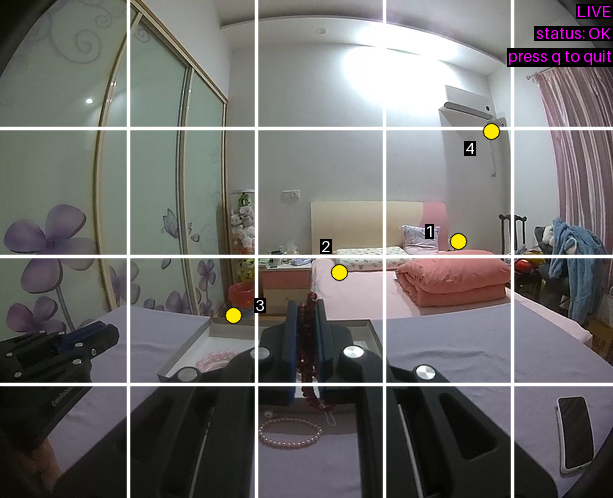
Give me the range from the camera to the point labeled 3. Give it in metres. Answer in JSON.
{"answer_m": 2.13}
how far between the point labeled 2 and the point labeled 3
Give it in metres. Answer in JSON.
{"answer_m": 1.09}
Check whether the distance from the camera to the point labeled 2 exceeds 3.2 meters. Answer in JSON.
{"answer": false}
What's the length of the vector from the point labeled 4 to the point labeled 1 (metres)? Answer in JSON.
{"answer_m": 1.61}
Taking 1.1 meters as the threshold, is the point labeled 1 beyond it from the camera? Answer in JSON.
{"answer": true}
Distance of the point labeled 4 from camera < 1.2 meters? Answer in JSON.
{"answer": false}
